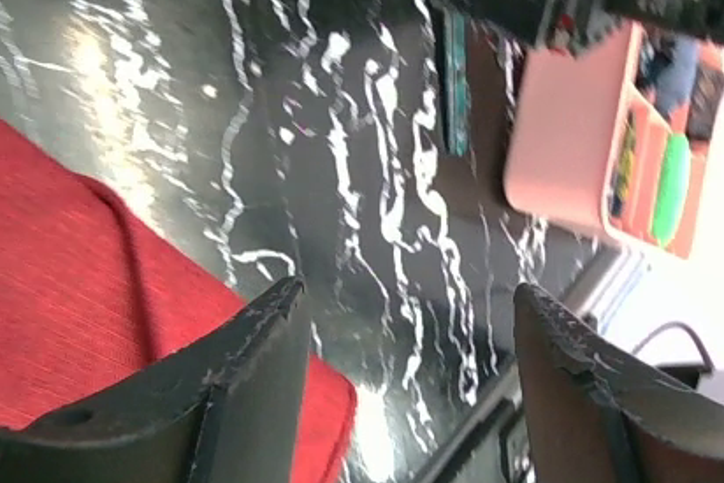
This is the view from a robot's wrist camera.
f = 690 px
the red cloth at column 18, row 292 fingertip range: 5.5 inches
